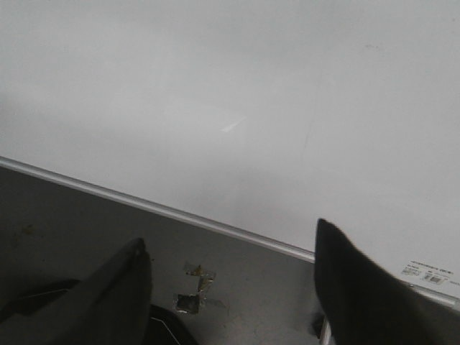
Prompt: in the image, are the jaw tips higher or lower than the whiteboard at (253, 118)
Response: lower

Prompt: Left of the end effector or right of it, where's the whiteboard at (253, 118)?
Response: right

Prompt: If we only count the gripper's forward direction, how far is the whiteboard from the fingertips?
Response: approx. 0.219 m

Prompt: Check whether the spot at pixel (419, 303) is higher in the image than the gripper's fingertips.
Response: no

